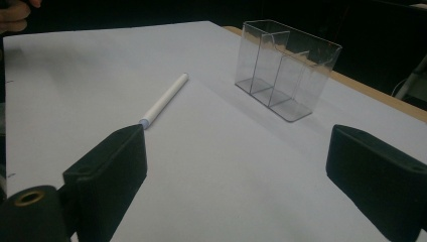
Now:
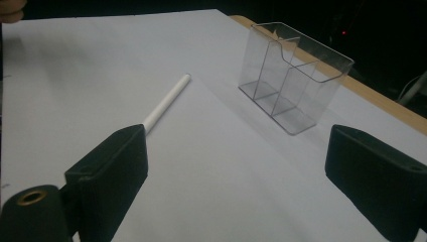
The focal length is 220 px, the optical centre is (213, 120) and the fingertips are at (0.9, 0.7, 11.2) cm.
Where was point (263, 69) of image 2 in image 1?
[256, 68]
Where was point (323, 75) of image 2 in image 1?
[315, 62]
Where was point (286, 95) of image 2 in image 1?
[281, 87]
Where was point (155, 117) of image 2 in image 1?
[154, 113]
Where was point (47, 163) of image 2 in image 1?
[51, 159]
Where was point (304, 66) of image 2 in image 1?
[296, 55]
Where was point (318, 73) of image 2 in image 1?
[310, 61]
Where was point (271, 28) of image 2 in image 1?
[262, 26]
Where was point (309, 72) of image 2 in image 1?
[301, 59]
